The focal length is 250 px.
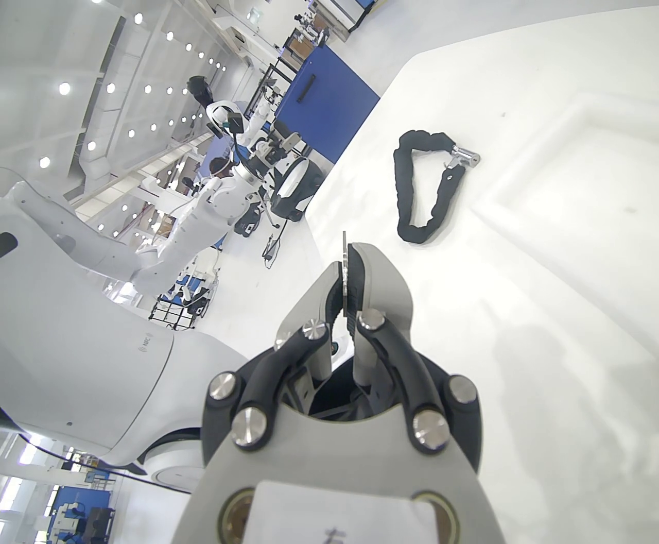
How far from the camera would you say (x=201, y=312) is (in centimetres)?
411.8

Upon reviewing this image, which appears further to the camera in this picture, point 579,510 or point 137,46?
point 137,46

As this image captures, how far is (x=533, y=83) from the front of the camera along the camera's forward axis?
33.6cm

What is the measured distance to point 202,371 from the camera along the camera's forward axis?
1.277 ft

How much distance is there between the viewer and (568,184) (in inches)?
9.86

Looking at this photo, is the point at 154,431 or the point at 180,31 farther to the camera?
the point at 180,31

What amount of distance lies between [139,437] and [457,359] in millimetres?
446

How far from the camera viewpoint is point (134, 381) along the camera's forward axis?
34.2cm

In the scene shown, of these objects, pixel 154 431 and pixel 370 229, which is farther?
pixel 370 229

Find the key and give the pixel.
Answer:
(345, 243)

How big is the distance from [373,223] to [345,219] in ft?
0.340

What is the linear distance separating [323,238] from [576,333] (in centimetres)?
49.0

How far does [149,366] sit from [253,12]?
22.189 ft

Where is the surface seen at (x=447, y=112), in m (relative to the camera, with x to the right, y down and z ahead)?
(0.209, -0.288, 0.463)

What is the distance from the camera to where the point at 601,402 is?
0.168 meters

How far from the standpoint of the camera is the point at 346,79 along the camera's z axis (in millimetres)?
1194

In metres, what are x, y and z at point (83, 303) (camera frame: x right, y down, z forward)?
(-0.383, 0.061, 0.339)

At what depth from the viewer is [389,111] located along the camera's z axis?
656mm
